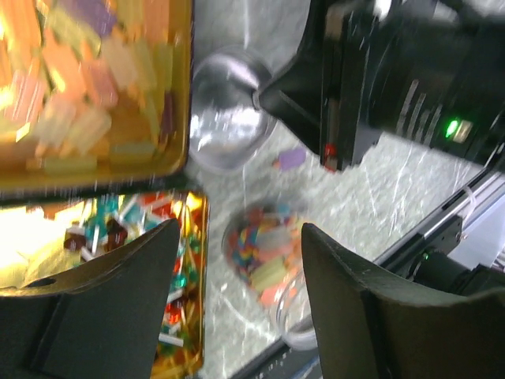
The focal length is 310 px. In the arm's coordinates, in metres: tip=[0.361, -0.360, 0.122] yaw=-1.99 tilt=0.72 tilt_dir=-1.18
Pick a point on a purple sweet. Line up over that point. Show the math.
Purple sweet: pixel (91, 12)
Where the gripper would land: (172, 168)
Offset right in the image ≈ -0.041 m
Offset up in the image ≈ 0.100 m
Image right, in the arm's axes = (cos(yaw), sin(yaw)) = (cos(-1.99), sin(-1.99)) = (-0.407, -0.913)
Image up, in the arm's axes = (-sin(yaw), cos(yaw)) = (0.913, -0.407)
Move = offset right * image right + offset up * image up = -0.041 * (-0.407, -0.913) + 0.100 * (0.913, -0.407) = (0.108, -0.003) m
Goal = tip + move = (0.361, -0.360) + (0.108, -0.003) = (0.469, -0.363) m
Length of the move = sqrt(0.108^2 + (-0.003)^2) = 0.108 m
Lined up to begin with (within 0.02 m)? 0.108 >= 0.02, so no
